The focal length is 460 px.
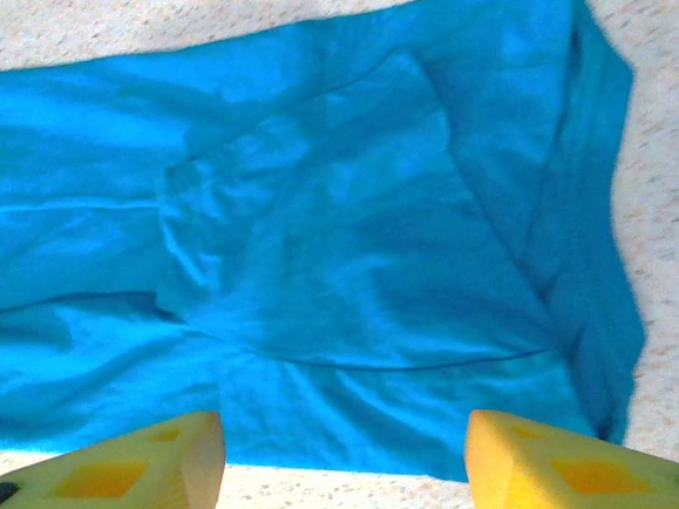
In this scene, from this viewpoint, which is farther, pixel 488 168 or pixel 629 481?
pixel 488 168

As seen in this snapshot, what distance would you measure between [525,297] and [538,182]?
5.9 centimetres

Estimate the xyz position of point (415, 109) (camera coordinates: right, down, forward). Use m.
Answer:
(0.042, -0.079, 0.253)

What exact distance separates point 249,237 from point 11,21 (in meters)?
0.264

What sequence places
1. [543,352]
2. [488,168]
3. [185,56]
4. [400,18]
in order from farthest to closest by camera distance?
1. [185,56]
2. [400,18]
3. [488,168]
4. [543,352]

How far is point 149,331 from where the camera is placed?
257 millimetres

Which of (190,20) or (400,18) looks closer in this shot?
(400,18)

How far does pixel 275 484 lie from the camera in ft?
0.760

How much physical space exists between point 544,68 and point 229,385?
236mm

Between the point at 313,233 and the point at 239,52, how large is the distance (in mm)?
125

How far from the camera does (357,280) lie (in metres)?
0.239

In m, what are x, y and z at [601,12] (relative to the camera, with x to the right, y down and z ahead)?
(0.138, -0.128, 0.243)

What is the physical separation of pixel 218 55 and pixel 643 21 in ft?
0.771

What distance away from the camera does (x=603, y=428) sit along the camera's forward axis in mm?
201

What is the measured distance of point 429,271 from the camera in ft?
0.761

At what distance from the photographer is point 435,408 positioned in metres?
0.217

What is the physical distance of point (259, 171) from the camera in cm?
26.2

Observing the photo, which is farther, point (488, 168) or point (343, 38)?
point (343, 38)

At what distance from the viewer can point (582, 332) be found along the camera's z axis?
8.30 inches

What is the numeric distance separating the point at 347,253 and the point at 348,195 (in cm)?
3.3

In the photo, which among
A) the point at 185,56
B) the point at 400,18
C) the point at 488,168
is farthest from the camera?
the point at 185,56

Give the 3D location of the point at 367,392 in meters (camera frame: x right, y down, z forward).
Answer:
(0.014, 0.068, 0.226)

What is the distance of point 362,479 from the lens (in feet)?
0.734
